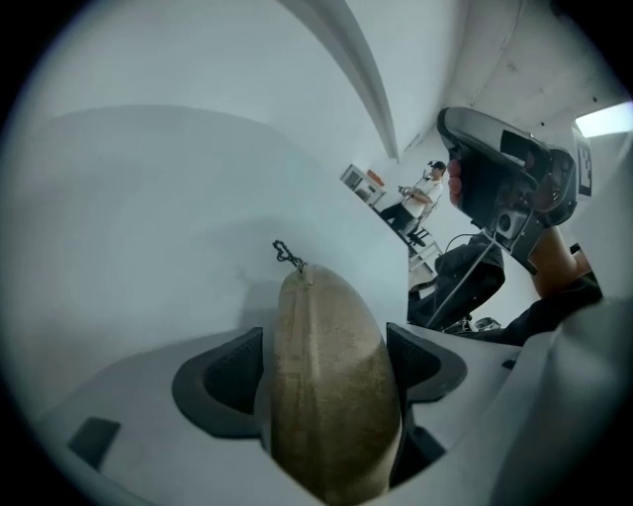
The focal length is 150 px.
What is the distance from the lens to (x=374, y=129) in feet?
5.055

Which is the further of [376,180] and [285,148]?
[376,180]

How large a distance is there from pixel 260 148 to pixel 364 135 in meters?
1.696

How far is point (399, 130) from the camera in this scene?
5.749 feet

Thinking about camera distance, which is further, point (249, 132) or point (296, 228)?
point (249, 132)

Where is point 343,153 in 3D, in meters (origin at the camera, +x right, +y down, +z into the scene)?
(0.263, -1.205, 1.619)

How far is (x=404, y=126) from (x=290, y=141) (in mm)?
2125

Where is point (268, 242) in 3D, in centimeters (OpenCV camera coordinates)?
(-8.5, -1.6, 23.0)

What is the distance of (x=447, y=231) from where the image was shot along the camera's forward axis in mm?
3385

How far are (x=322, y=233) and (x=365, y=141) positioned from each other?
6.713ft

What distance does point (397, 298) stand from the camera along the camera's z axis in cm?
35.1

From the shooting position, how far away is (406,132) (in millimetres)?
1992

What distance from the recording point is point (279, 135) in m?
0.697

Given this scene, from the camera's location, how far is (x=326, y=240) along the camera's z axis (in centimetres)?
32.6

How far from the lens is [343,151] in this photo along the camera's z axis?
5.162 ft

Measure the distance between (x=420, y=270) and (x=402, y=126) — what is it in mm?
3300

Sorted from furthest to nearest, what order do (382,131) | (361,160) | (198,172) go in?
1. (361,160)
2. (382,131)
3. (198,172)

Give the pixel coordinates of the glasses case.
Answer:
[321, 295]
